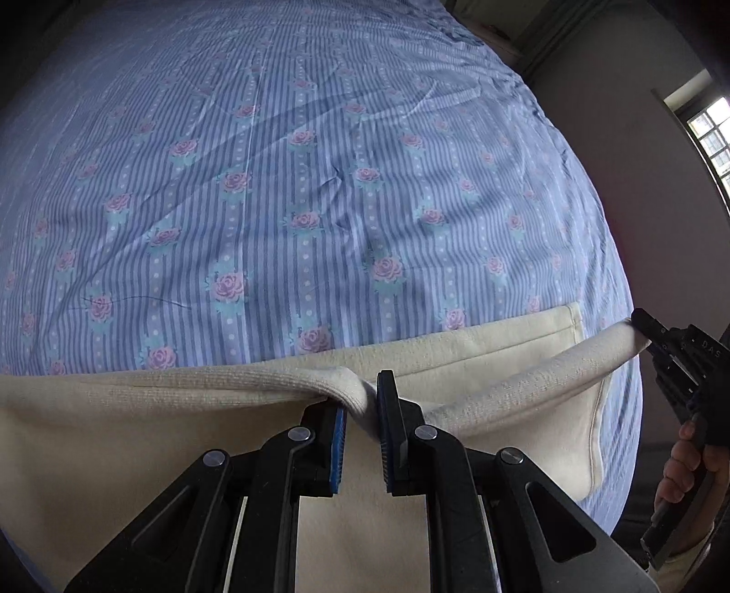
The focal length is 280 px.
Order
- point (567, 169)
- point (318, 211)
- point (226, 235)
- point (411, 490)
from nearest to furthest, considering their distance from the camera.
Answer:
point (411, 490)
point (226, 235)
point (318, 211)
point (567, 169)

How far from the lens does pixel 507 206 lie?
24.9cm

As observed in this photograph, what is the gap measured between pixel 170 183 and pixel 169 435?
0.582ft

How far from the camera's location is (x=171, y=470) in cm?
11.6

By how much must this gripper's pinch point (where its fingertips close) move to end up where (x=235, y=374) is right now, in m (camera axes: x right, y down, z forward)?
(-0.048, -0.010, -0.032)

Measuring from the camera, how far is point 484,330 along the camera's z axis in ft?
0.67

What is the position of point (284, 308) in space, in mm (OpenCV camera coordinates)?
(-47, -1, 169)

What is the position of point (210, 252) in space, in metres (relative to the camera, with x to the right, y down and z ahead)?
(-0.099, -0.037, 0.163)

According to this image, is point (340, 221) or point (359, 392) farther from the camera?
point (340, 221)

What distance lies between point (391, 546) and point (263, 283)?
0.645 ft

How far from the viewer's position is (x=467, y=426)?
11.3 cm

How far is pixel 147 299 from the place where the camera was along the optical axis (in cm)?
14.4

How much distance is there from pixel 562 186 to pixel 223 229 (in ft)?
1.46

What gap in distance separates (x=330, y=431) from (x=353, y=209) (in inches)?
6.41

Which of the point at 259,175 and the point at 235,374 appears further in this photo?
the point at 259,175

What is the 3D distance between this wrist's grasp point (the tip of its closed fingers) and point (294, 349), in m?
0.06

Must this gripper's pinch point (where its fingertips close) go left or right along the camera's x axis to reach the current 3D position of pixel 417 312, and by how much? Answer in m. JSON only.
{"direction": "right", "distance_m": 0.039}

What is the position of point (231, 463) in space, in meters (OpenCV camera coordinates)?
(-0.036, 0.042, 0.063)

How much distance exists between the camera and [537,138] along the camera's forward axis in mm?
340

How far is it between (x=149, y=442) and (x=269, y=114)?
10.64 inches

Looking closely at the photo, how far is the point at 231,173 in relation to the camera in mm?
179

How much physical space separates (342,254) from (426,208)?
0.09 m

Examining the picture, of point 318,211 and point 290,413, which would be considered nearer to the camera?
point 290,413

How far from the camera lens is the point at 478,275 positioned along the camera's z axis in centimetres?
21.5

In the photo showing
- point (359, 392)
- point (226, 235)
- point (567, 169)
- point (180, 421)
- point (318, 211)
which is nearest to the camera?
point (359, 392)

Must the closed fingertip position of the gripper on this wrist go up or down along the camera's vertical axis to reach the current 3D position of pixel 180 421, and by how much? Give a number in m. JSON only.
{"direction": "down", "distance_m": 0.027}

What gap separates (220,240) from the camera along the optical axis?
16.6 cm
